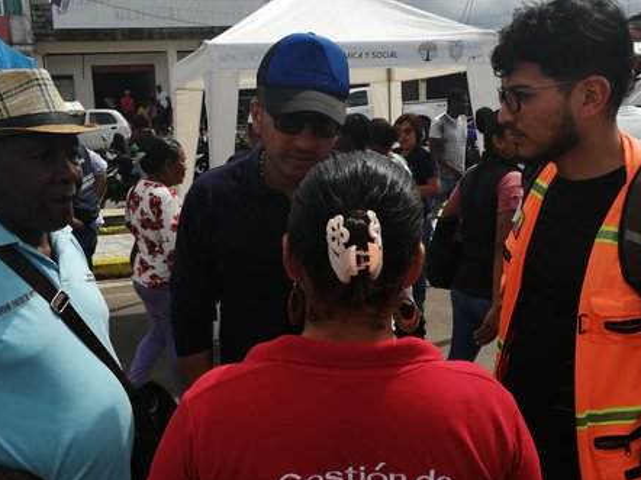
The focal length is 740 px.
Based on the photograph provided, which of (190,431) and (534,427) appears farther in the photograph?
(534,427)

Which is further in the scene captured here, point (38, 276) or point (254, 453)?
point (38, 276)

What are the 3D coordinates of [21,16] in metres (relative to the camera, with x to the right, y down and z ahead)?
(-13.37, -9.94, 33.14)

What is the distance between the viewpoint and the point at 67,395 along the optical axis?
157 cm

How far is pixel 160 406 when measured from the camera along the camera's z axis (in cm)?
189

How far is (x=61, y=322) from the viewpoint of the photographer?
1609 mm

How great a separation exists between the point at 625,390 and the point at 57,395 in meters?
1.20

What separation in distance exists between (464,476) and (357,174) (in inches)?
19.2

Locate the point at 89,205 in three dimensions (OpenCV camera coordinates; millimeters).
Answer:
(-2003, -299, 6368)

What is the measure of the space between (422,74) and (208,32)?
2770 centimetres

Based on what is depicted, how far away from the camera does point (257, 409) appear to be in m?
1.08

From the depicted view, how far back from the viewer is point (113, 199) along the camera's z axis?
15.1 meters

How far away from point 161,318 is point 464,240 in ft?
6.86

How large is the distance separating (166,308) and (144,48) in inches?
1304

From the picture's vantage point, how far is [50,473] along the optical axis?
154 cm

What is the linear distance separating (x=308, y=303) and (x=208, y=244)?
986 mm

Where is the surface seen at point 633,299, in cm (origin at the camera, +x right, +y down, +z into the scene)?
(64, 12, 154)

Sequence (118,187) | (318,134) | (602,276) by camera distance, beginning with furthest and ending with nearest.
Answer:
1. (118,187)
2. (318,134)
3. (602,276)

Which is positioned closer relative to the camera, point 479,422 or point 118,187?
point 479,422

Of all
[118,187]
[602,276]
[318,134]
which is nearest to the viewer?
[602,276]

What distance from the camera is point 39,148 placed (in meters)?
1.68

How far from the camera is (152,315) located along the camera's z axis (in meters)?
4.79

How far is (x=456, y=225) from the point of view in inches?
148
